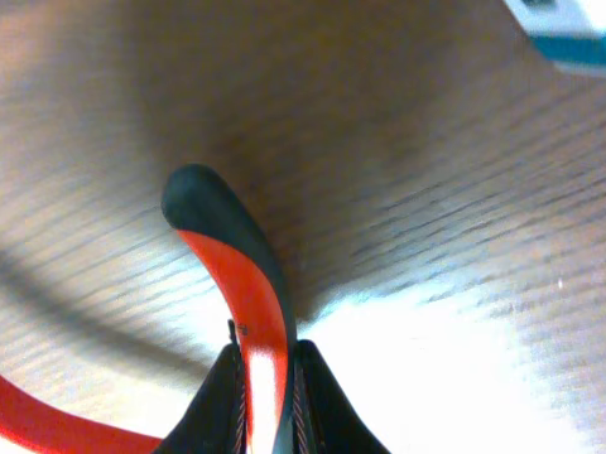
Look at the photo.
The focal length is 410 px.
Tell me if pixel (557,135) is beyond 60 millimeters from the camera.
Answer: Yes.
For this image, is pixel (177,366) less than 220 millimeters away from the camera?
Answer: Yes.
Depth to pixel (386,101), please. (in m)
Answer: Roughly 0.083 meters.
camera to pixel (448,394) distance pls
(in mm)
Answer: Roughly 117 millimeters.
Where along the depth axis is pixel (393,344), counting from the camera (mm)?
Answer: Roughly 110 millimeters.
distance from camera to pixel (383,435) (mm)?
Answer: Roughly 125 millimeters.
